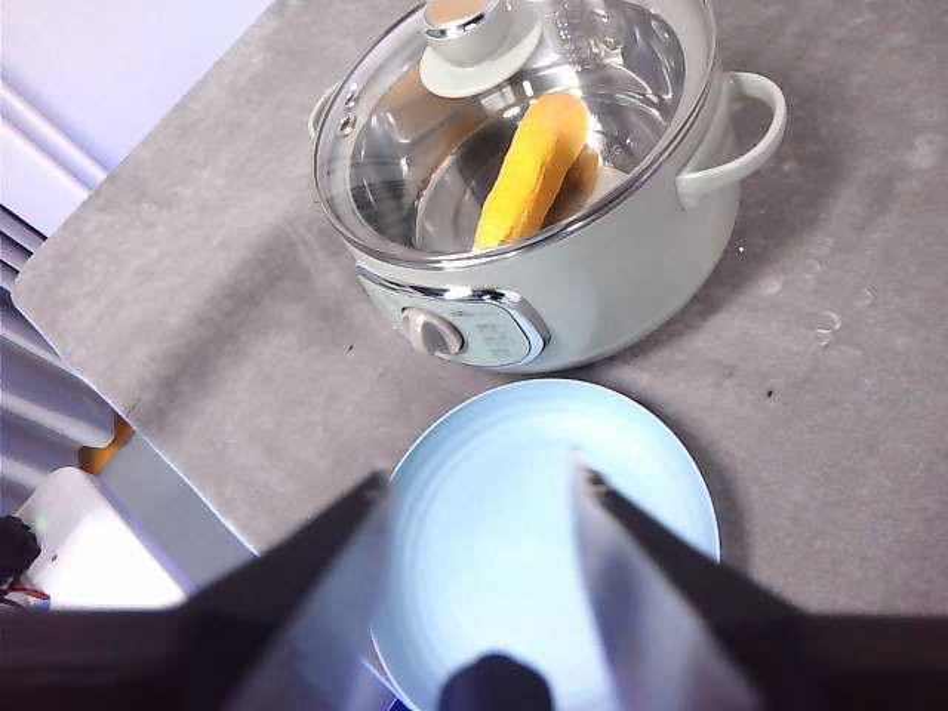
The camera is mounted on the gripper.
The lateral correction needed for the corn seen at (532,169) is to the right.
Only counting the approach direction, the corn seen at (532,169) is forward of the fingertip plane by 31.1 cm.
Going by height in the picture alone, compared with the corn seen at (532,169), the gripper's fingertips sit lower.
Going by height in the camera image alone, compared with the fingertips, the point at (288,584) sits lower.
